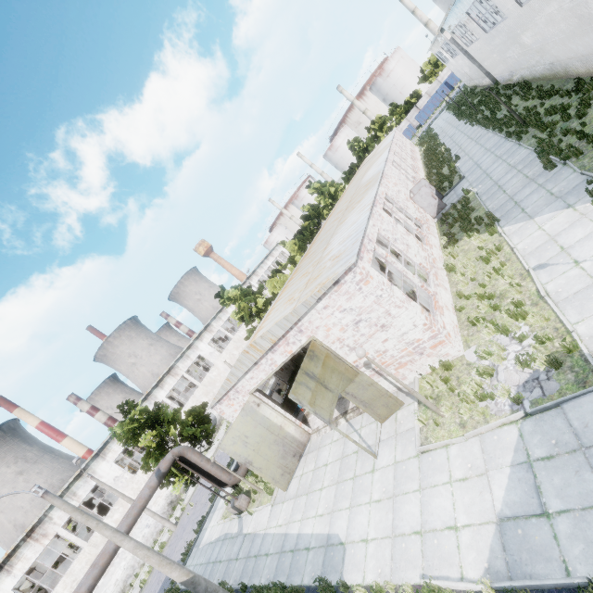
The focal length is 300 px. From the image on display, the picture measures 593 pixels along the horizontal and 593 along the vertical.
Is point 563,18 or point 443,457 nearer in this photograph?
point 443,457

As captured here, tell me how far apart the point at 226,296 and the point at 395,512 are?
2337 centimetres

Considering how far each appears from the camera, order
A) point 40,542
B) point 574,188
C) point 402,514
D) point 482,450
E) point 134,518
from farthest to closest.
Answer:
point 40,542 → point 134,518 → point 574,188 → point 402,514 → point 482,450

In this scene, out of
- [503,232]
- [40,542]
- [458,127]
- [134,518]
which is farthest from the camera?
[458,127]

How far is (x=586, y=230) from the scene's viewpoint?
908cm

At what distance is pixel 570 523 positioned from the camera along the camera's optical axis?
524 cm

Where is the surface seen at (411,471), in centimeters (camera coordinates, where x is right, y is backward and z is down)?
(343, -882, 520)

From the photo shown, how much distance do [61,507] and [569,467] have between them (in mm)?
15196

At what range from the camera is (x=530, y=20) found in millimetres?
15000

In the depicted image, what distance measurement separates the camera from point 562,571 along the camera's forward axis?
4.96m

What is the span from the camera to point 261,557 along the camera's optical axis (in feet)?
40.8

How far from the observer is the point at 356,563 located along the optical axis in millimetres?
8398

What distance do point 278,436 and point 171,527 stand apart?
19.9 m

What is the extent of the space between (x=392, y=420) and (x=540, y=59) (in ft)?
75.2

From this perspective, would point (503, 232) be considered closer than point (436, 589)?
No

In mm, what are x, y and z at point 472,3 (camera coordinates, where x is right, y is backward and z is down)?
(11076, -18703, -18499)

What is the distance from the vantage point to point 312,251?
18.1 metres

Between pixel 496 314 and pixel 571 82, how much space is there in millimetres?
16350

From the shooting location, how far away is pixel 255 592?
10836 millimetres

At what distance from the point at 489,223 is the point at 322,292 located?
918 centimetres

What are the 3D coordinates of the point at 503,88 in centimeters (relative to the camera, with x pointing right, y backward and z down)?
(1845, -2642, -1854)

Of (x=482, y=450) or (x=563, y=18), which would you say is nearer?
(x=482, y=450)

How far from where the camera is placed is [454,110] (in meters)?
40.8
